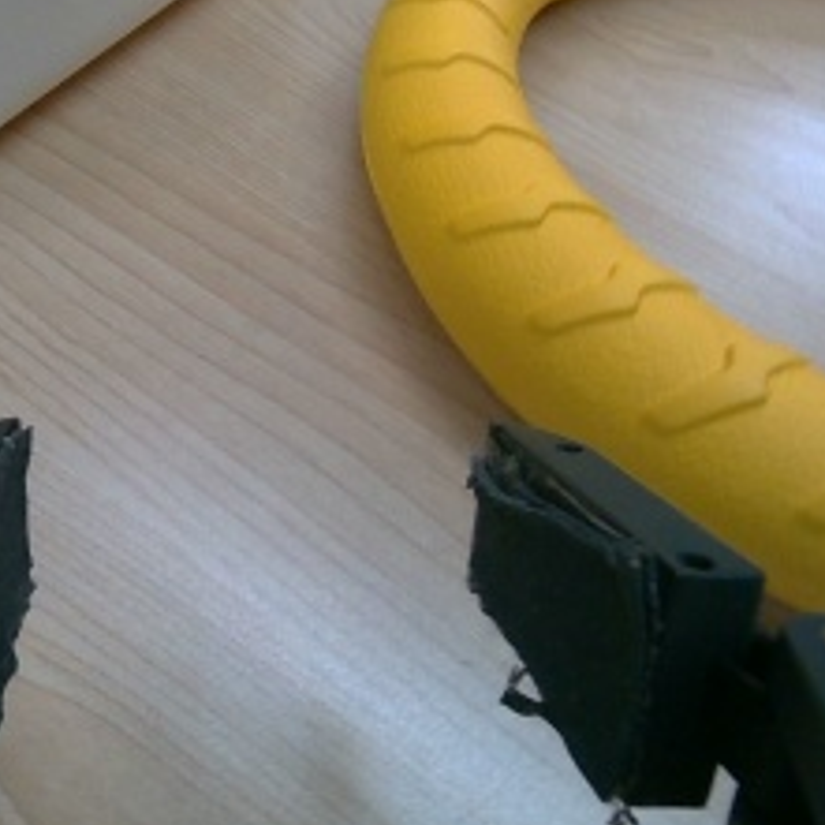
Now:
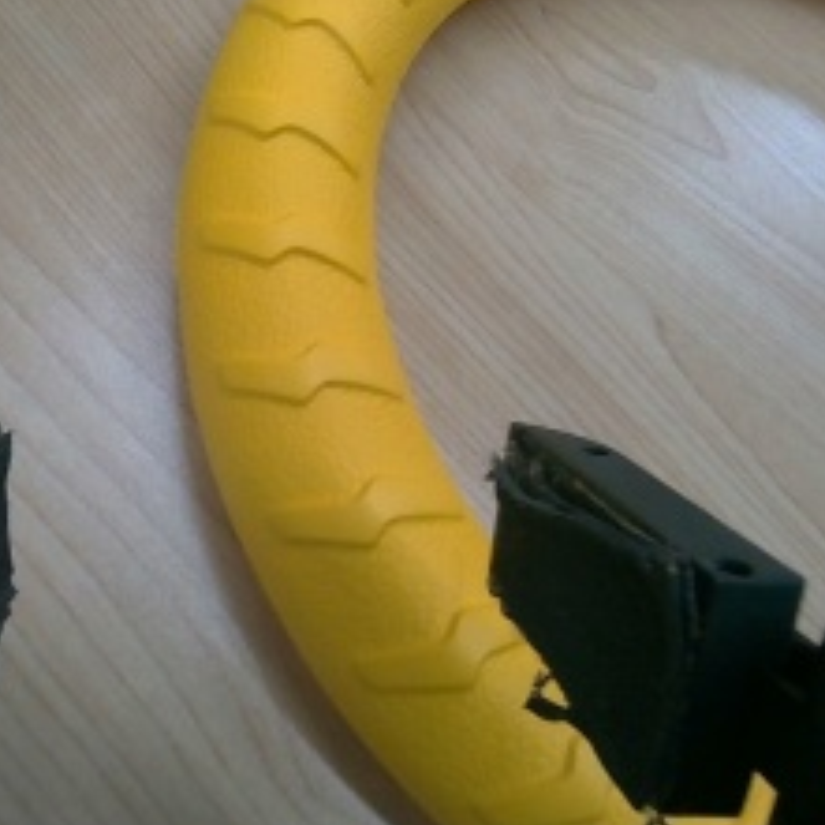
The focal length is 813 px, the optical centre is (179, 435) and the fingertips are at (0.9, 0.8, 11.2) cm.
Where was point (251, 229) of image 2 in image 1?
[450, 123]
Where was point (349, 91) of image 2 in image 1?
[493, 36]
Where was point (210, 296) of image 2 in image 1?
[424, 179]
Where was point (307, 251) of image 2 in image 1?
[504, 128]
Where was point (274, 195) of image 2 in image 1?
[461, 100]
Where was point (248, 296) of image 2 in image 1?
[461, 166]
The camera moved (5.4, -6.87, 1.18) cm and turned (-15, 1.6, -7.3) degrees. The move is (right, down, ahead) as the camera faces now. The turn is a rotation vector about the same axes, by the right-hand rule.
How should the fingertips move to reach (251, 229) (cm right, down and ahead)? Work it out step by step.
In image 1: (450, 123)
Lens distortion: small
Without the rotation = (450, 123) rotated by (15, -1.6, 7.3) degrees = (519, -106)
Parallax in y = -106 - 229 = -335 px
Pixels from centre = -106 - 435 = -541 px
Depth = (focal length · move down - pixels from centre · move ahead) / parallax = (813 · (-6.87) - (-541) · 1.18) / (-335) = (-5585.31 - (-638.38)) / (-335) = -4946.93 / (-335) = 14.8 cm
Right of the camera = (x - centre x) · depth / focal length = (251 - 179) · 14.8 / 813 = 1.3 cm
Down from the camera = (y - centre y) · depth / focal length = (229 - 435) · 14.8 / 813 = -3.8 cm
Offset = (right, down, depth) - fingertips = (1.3, -3.8, 14.8) - (0.9, 0.8, 11.2) = (0.4, -4.6, 3.6) cm
Would the fingertips close on that exact spot? no
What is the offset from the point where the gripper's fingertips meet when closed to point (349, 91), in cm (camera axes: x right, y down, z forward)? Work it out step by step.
In image 1: (493, 36)
Lens distortion: small
Without the rotation = (493, 36) rotated by (15, -1.6, 7.3) degrees = (592, -213)
Parallax in y = -213 - 91 = -304 px
Pixels from centre = -213 - 435 = -648 px
Depth = (focal length · move down - pixels from centre · move ahead) / parallax = (813 · (-6.87) - (-648) · 1.18) / (-304) = (-5585.31 - (-764.64)) / (-304) = -4820.67 / (-304) = 15.9 cm
Right of the camera = (x - centre x) · depth / focal length = (349 - 179) · 15.9 / 813 = 3.3 cm
Down from the camera = (y - centre y) · depth / focal length = (91 - 435) · 15.9 / 813 = -6.7 cm
Offset = (right, down, depth) - fingertips = (3.3, -6.7, 15.9) - (0.9, 0.8, 11.2) = (2.4, -7.5, 4.7) cm
Would the fingertips close on that exact spot? no
